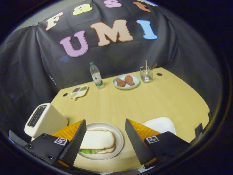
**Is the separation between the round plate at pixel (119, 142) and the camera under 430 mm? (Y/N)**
Y

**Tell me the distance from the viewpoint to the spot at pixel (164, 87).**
approx. 50.3 cm

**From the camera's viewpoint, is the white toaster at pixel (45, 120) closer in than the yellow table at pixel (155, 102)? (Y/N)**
Y

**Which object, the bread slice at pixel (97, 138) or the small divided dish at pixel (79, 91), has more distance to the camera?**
the small divided dish

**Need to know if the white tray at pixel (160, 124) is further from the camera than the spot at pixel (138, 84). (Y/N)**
N

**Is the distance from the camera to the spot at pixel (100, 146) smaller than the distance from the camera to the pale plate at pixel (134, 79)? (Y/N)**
Y

